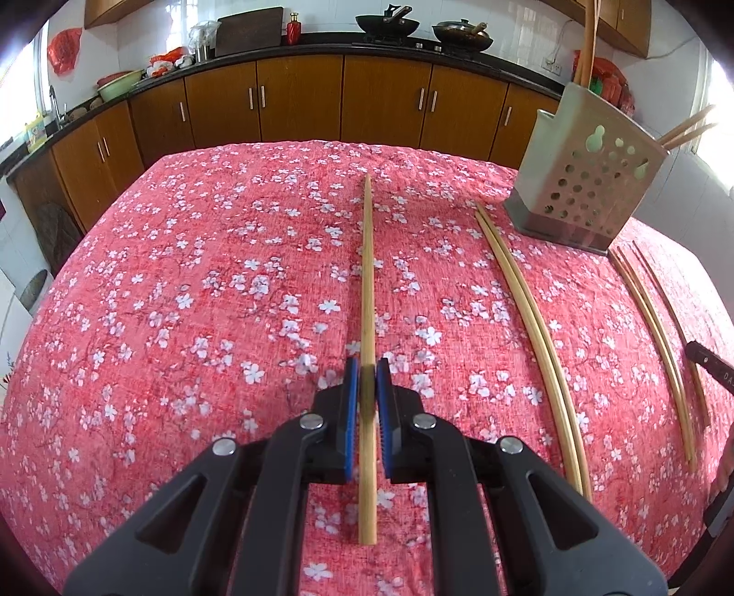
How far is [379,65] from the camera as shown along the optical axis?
2.844 ft

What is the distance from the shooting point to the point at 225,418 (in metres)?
0.107

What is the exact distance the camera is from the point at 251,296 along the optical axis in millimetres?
150

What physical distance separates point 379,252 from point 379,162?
0.140m

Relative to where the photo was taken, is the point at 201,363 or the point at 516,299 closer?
the point at 201,363

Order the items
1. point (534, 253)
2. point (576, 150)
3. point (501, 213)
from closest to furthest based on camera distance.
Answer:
point (576, 150), point (534, 253), point (501, 213)

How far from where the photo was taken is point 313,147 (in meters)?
0.285

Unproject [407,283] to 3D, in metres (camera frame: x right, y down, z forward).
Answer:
(0.024, -0.010, 0.166)

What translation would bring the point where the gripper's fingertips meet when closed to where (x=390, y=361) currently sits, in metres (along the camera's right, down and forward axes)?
(0.012, -0.005, 0.003)

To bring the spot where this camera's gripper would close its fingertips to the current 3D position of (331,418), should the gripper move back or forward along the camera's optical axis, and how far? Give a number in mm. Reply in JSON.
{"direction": "back", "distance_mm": 52}

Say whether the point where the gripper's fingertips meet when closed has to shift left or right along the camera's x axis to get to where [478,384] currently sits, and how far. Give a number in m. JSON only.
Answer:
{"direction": "right", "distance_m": 0.056}

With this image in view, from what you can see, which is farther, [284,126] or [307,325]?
[284,126]

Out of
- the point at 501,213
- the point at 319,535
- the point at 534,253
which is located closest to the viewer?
the point at 319,535

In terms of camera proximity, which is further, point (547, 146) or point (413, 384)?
point (547, 146)

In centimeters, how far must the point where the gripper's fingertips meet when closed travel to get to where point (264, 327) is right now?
5.7

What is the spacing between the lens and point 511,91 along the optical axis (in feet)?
2.969

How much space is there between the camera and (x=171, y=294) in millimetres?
145

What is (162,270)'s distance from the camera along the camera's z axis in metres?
0.157

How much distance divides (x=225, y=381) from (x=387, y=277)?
0.350 ft

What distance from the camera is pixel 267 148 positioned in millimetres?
280

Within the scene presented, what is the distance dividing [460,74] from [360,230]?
47.97 inches

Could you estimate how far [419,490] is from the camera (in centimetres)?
9.5

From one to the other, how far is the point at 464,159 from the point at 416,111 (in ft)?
3.273

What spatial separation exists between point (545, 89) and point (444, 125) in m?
0.591

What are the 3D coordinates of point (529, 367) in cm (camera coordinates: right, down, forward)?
(9.1, 3.8, 13.5)

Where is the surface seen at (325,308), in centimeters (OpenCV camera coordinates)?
(-2.1, 0.5, 15.0)

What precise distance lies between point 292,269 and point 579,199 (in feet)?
0.769
